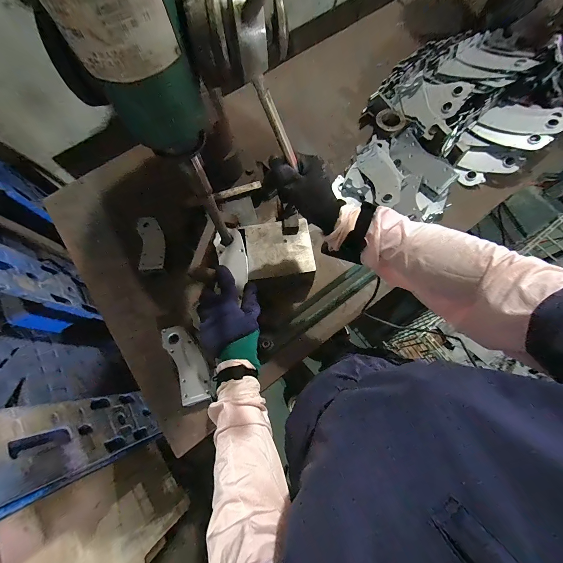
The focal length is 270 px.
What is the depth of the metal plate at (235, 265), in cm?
51.7
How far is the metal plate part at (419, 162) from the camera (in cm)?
71.3
